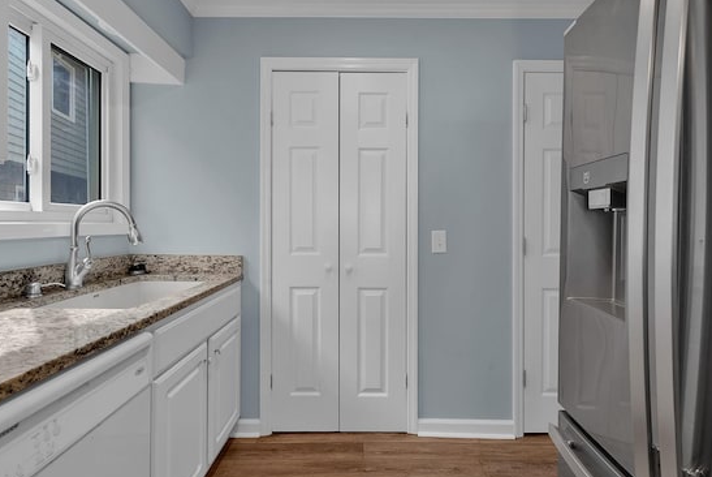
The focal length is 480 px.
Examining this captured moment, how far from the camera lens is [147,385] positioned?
152 centimetres

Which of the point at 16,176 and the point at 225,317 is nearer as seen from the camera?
the point at 16,176

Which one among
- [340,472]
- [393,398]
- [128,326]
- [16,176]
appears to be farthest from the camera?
[393,398]

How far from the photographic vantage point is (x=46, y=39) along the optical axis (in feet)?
6.86

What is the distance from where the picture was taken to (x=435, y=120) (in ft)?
9.16

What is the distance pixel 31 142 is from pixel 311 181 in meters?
1.35

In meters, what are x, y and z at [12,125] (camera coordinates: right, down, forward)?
(-1.40, -0.46, 1.97)

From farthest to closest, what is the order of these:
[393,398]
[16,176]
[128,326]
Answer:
[393,398], [16,176], [128,326]

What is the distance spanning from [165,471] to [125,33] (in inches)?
69.5

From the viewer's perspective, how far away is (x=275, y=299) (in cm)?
282

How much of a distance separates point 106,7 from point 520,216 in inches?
89.1

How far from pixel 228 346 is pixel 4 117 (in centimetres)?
157

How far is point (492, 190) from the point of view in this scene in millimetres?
2803

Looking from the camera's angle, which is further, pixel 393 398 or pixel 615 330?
pixel 393 398

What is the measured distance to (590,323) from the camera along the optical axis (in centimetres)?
97

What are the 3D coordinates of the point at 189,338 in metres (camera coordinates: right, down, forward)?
(-0.65, 0.39, 1.91)

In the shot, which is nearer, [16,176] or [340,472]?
[16,176]

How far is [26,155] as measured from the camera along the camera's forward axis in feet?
6.79

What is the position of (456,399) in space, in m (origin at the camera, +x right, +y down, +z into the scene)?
(0.58, 0.93, 2.83)

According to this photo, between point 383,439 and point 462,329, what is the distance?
773mm

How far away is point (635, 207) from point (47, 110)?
231 centimetres

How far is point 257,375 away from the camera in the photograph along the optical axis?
2.83 metres

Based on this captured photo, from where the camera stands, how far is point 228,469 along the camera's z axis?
243 centimetres
